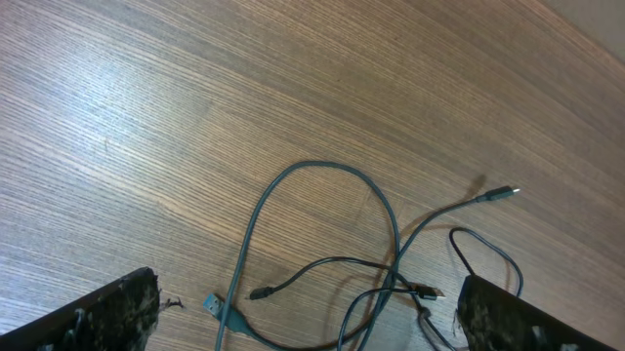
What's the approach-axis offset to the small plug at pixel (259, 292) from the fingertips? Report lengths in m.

0.130 m

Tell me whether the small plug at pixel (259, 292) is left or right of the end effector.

left

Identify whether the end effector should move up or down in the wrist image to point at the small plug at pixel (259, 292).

down

